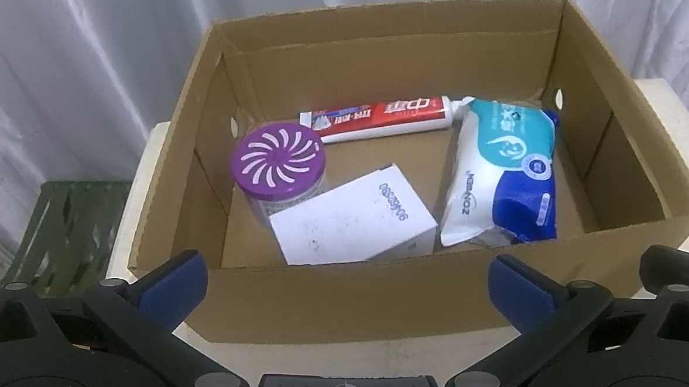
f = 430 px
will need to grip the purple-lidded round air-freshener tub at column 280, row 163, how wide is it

6.4 centimeters

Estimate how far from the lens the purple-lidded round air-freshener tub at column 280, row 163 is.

29.6 centimeters

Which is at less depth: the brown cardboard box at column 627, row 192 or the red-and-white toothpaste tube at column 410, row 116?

the brown cardboard box

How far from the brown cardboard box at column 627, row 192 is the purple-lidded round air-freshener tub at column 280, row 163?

24.1 centimeters

